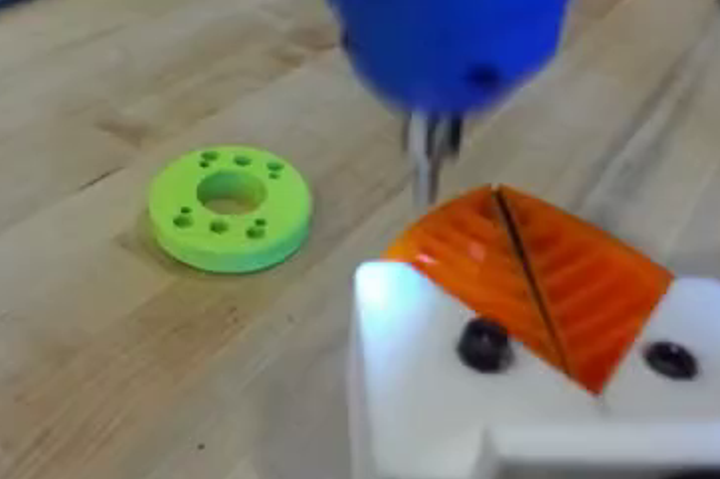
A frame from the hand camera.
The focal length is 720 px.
Estimate the green disc at pixel column 227, row 201's real width, not how big it looks in the image. Use cm. Tell me briefly.

8.6 cm wide.

